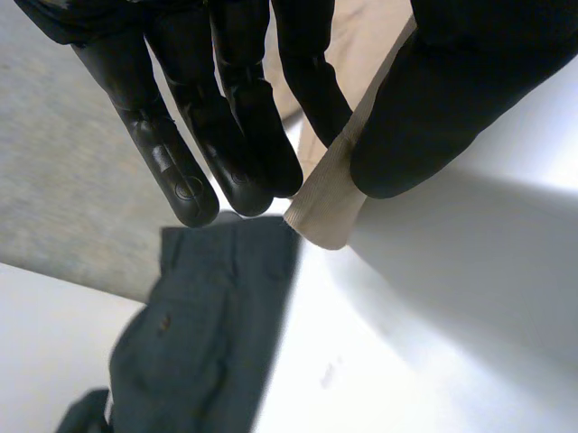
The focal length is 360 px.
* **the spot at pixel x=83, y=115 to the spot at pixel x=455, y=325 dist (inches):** 26.8
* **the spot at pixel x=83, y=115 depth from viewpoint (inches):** 24.7
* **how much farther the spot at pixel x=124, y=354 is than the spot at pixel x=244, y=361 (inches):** 3.5
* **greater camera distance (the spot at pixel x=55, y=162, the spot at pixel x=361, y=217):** spot at pixel x=55, y=162
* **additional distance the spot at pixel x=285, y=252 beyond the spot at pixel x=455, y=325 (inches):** 5.1
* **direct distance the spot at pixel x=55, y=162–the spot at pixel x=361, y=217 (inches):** 23.9
